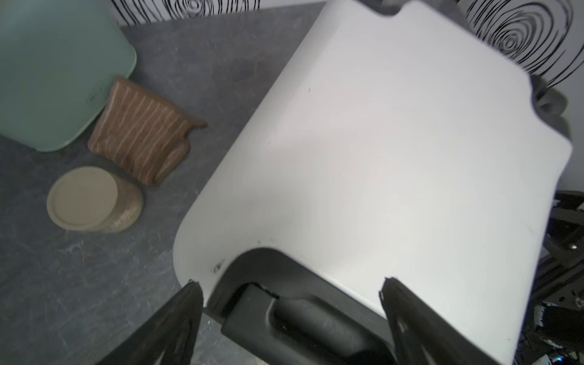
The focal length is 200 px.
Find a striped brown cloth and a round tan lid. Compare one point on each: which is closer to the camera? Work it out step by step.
Striped brown cloth: pixel (141, 132), depth ~ 34.3 cm
Round tan lid: pixel (82, 197), depth ~ 26.4 cm
Compare the depths: 26.4 < 34.3
Closer: round tan lid
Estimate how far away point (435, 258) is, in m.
0.150
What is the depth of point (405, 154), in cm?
16.6
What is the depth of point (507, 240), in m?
0.162
